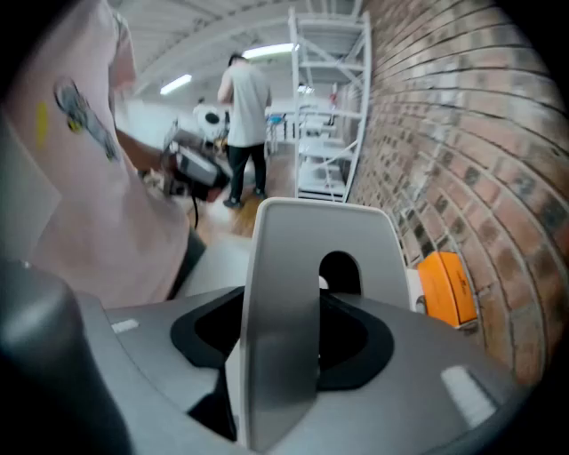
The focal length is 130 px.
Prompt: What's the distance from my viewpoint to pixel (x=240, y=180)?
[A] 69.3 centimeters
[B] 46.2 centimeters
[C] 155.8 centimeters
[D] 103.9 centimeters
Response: [C]

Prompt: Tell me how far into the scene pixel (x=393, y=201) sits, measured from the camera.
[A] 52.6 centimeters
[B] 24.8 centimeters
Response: [A]

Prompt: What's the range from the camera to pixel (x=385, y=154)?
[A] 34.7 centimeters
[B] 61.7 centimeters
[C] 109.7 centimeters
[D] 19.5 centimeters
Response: [B]

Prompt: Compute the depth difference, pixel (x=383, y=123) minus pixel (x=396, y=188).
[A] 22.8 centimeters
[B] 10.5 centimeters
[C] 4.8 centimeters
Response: [B]

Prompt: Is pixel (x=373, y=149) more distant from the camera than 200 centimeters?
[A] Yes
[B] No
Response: [B]

